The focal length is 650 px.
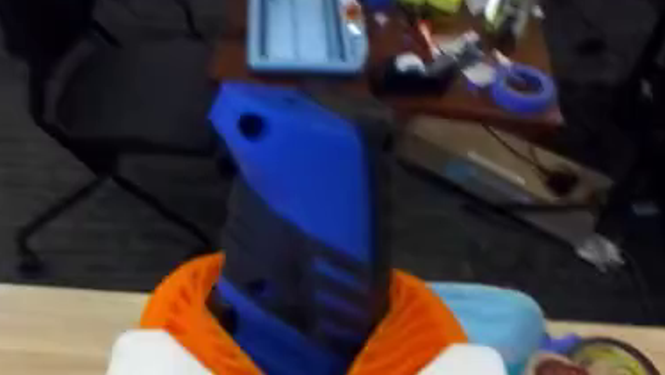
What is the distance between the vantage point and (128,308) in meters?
0.735

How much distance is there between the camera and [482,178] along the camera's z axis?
7.042 ft

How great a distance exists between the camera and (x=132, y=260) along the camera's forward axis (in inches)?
73.43

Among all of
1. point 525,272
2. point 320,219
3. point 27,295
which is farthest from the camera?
point 525,272

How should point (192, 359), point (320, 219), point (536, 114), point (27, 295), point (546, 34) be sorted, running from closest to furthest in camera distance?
point (192, 359) → point (320, 219) → point (27, 295) → point (536, 114) → point (546, 34)

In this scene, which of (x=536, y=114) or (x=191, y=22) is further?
(x=191, y=22)

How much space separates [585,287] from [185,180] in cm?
127.3

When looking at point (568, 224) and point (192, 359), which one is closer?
point (192, 359)

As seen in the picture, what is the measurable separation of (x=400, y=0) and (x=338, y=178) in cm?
135.8

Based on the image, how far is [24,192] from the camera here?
2.042 meters

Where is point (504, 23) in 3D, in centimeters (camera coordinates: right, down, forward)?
(35.0, -33.4, 138.7)

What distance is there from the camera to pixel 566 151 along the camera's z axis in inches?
94.60

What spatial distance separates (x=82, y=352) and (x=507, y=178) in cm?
166.0

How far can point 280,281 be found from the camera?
16.7cm

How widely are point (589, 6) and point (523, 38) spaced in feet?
6.614

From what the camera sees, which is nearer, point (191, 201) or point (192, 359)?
point (192, 359)

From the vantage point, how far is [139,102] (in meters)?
1.613

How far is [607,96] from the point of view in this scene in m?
2.675

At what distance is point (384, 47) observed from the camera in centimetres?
133.9

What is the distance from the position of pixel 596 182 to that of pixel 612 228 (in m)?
0.171

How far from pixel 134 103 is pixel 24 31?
32.0 cm

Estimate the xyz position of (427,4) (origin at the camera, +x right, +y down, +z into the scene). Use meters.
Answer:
(0.203, -0.395, 1.453)

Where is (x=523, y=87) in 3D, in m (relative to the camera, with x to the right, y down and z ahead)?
(0.362, -0.188, 1.281)
